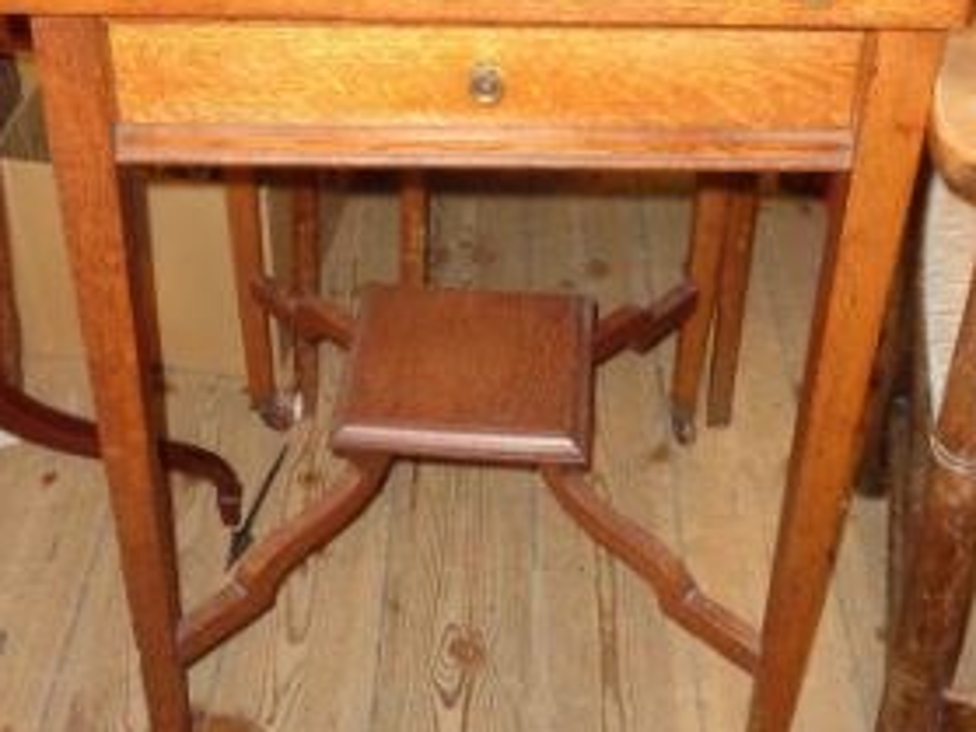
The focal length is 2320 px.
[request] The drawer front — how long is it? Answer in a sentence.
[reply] It's 0.41 meters long.
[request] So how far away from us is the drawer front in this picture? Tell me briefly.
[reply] 1.32 meters, roughly.
